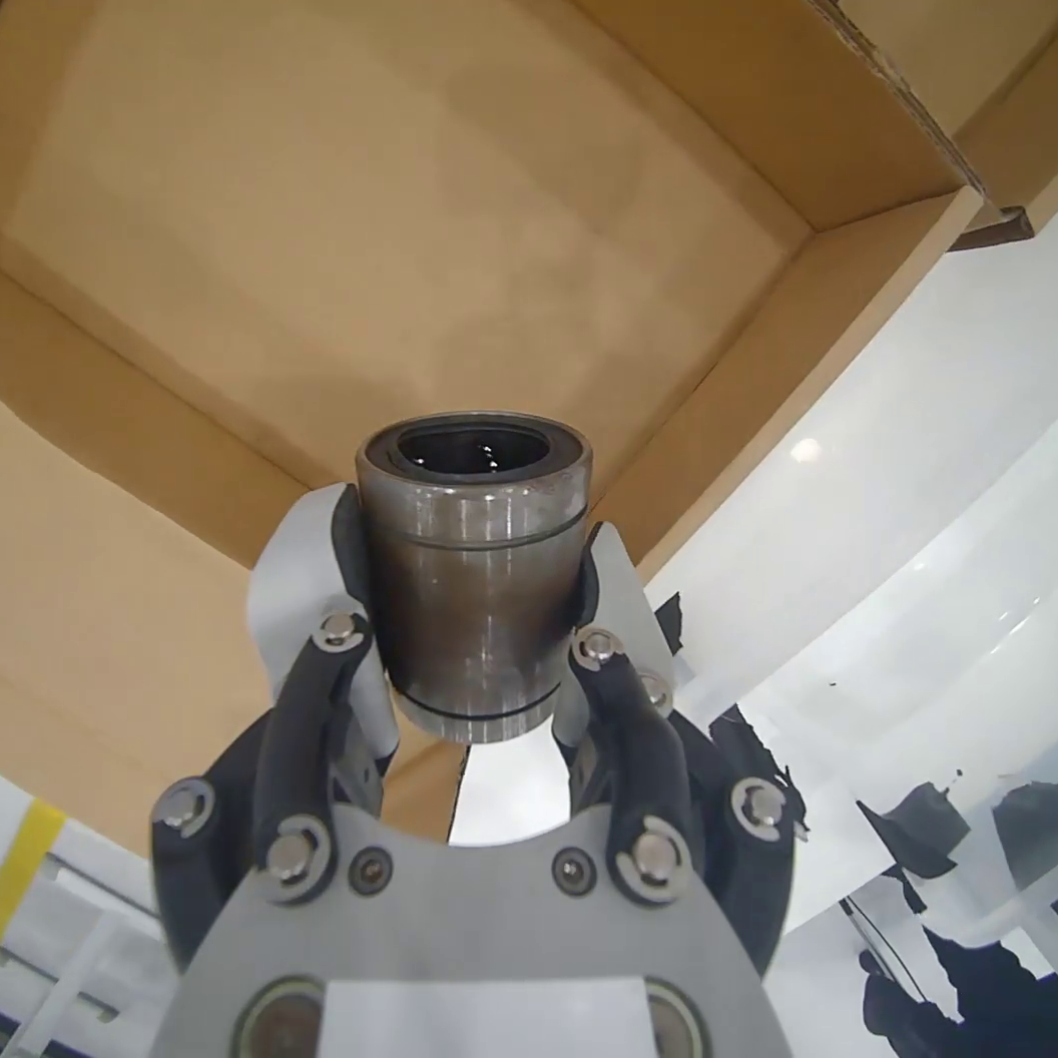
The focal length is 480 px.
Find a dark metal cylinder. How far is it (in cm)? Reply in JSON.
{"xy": [476, 505], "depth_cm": 8.7}
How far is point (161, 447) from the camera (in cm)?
17.2
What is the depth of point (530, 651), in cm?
10.4
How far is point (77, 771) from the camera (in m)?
0.264
